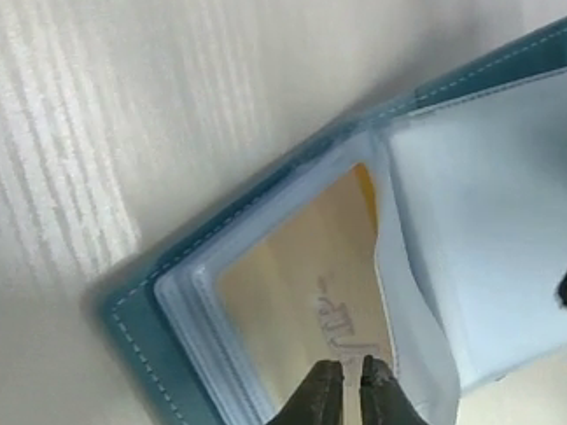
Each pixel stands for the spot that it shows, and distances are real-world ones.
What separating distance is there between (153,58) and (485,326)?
12.8cm

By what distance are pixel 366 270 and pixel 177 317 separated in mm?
54

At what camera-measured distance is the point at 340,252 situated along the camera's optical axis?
171mm

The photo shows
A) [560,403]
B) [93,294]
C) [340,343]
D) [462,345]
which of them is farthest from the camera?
[560,403]

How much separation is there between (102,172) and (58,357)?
0.04 metres

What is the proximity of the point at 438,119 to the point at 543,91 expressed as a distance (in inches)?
1.10

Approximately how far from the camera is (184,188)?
153 mm

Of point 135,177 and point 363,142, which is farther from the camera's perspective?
point 363,142

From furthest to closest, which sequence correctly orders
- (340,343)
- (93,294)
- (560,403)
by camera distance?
(560,403), (340,343), (93,294)

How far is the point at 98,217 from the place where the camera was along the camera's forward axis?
0.463 ft

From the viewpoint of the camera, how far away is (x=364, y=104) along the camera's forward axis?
18.6 centimetres

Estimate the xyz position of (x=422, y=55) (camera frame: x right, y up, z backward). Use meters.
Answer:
(0.040, 0.045, -0.200)

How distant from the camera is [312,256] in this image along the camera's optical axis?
165 mm

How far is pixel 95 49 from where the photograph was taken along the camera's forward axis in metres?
0.14

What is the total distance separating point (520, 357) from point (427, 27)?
0.11m

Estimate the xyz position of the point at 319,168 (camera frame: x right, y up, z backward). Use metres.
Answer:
(0.009, 0.010, -0.166)

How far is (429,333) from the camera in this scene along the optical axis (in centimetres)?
20.0

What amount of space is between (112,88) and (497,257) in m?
0.12

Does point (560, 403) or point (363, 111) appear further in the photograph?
point (560, 403)

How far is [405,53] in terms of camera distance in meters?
0.19

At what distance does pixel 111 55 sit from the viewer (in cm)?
14.0

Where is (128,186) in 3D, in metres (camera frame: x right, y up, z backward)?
(-0.031, 0.005, -0.145)

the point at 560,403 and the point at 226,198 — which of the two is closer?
the point at 226,198
